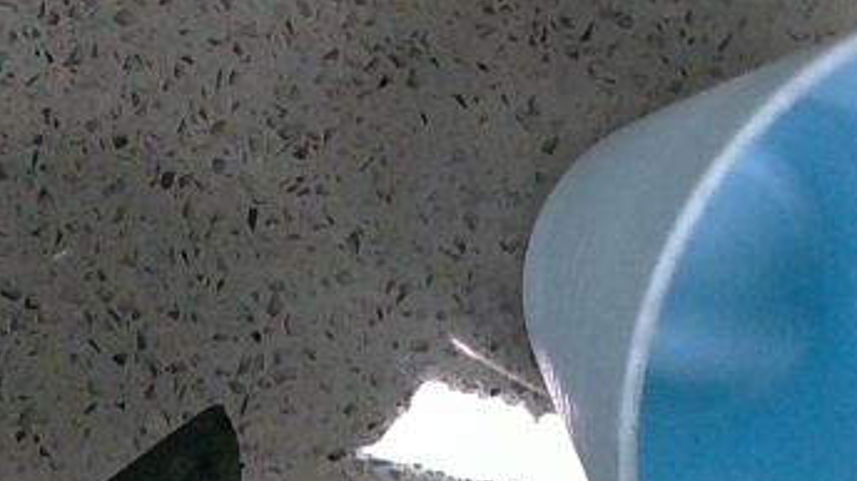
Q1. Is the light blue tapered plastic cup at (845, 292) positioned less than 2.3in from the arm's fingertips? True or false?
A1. False.

